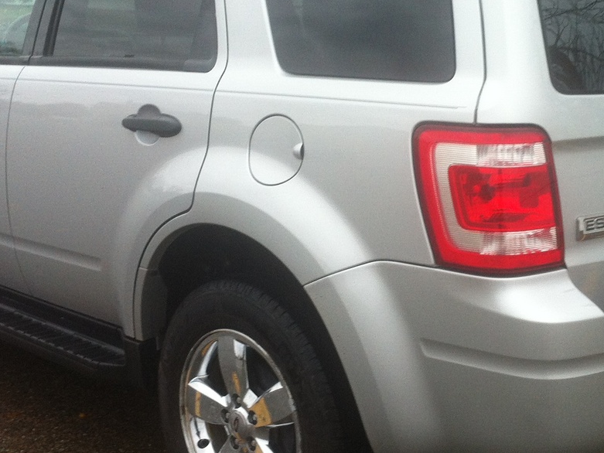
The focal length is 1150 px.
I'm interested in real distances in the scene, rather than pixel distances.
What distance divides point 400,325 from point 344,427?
0.37 m

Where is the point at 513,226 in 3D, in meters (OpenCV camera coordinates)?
(0.48, 0.00, 2.61)

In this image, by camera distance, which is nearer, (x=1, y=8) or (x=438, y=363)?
(x=438, y=363)

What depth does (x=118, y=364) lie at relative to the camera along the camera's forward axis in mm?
3692

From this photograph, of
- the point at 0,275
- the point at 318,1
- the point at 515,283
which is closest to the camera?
the point at 515,283

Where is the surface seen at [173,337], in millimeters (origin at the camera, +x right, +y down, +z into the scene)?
(-374, 324, 3413)

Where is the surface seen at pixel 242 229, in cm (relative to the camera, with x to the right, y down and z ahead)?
(-16, 1, 305)

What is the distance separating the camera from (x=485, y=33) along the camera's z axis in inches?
104

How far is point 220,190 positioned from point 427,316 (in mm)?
726

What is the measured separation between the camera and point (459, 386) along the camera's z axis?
2698mm

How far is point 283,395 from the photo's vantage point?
309 centimetres

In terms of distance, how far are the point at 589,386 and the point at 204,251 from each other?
49.9 inches

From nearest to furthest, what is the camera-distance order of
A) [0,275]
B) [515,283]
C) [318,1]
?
[515,283]
[318,1]
[0,275]

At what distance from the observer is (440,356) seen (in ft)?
8.90

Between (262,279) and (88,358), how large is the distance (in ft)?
2.88

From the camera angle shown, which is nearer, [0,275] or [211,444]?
[211,444]

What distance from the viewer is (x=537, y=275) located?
2626 millimetres

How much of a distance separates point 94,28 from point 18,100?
0.39 metres

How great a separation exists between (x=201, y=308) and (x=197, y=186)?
352 millimetres

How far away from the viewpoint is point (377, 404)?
2814 mm

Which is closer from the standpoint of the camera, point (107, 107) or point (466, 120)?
point (466, 120)

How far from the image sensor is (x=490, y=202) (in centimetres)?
261

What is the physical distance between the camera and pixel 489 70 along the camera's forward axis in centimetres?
264
